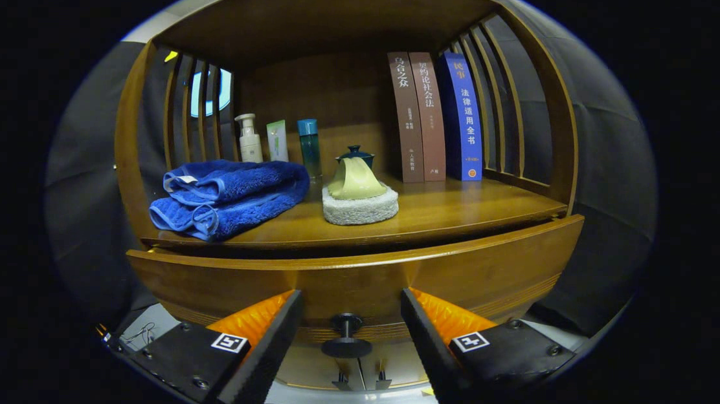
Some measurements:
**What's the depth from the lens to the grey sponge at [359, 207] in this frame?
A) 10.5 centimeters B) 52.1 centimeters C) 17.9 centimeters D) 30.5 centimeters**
C

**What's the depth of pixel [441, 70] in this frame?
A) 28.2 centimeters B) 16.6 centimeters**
A

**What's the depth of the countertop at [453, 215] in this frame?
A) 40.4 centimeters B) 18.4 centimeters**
B

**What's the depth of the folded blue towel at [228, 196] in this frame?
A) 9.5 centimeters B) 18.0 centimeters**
B

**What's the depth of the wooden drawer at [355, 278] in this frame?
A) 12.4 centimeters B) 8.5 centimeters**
A

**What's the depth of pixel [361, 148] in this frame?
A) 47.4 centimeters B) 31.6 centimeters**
A

